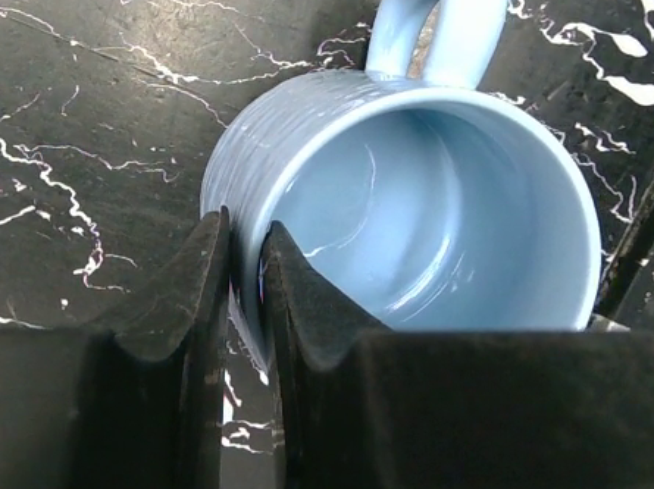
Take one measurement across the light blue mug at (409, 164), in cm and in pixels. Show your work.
Physical size ≈ 7.8 cm
Endpoints: (230, 216), (543, 127)
Size in the image = sqrt((543 - 230)^2 + (216 - 127)^2) = 325 px
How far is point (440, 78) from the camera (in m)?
0.144
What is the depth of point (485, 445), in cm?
3.0
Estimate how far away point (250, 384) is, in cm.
24.6
